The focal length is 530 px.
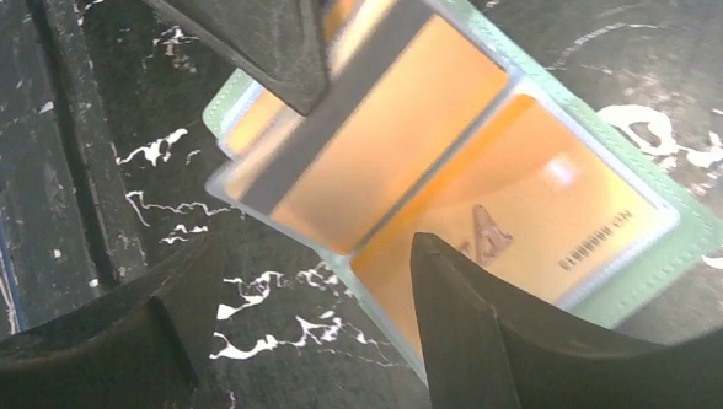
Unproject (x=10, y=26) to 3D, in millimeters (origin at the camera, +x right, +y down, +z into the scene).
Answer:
(-193, -98, 273)

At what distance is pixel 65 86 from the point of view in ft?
0.856

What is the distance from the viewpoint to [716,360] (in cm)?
4.2

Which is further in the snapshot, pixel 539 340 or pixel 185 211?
pixel 185 211

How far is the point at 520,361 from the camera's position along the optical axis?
2.79 inches

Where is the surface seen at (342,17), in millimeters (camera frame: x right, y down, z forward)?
(-6, -53, 147)

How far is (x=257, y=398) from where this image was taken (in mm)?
227

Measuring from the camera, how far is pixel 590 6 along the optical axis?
6.65 inches

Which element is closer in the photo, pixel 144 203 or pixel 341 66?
pixel 341 66

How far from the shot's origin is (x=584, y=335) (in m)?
0.076

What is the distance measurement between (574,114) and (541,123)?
12mm

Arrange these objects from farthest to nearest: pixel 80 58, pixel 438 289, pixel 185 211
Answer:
pixel 80 58 > pixel 185 211 > pixel 438 289

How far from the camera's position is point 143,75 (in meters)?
0.237

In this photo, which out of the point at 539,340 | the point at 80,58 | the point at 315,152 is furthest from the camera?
the point at 80,58

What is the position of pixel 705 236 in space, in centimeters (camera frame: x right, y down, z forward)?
(10.0, 0.9, 16.3)

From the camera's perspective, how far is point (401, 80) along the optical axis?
0.160 metres

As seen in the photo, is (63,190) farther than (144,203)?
Yes

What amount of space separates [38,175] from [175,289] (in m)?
0.221

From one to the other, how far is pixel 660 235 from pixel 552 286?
0.035m

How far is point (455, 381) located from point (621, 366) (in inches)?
2.36

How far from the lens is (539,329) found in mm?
80

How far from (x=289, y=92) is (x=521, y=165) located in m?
0.075

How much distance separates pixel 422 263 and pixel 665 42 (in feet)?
0.337
